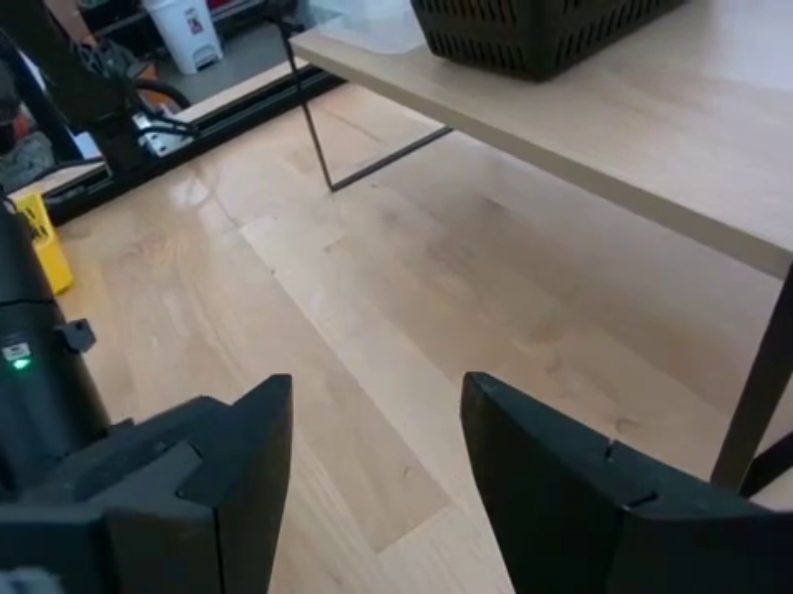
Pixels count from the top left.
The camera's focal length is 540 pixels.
Q1. What's the remaining forward stroke to the black basket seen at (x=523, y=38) (centimetres)? Roughly is fine. Number only.
A1. 18

Q2. What would it take, sideways and vertically, for the arm to point at the black basket (centimetres)? Roughly is fine.
A2. 8 right; 8 up

